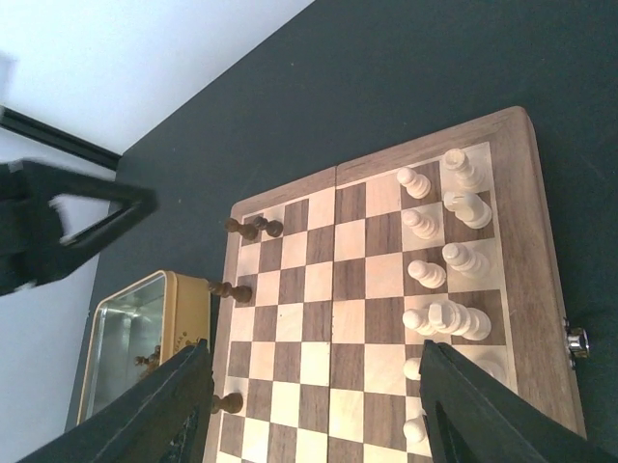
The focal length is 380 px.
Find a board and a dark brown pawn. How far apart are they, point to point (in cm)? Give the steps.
Board: pixel (314, 352), depth ≈ 28.3 cm
Dark brown pawn: pixel (247, 231), depth ≈ 36.3 cm
Offset in the image plane ≈ 11.0 cm
Depth offset = 36.3 - 28.3 = 8.0 cm
Straight-line distance = sqrt(offset in the image plane^2 + depth offset^2) = sqrt(11.0^2 + 8.0^2) = 13.6 cm
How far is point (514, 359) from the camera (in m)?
0.20
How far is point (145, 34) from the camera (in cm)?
56.0
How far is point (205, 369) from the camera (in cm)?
9.0
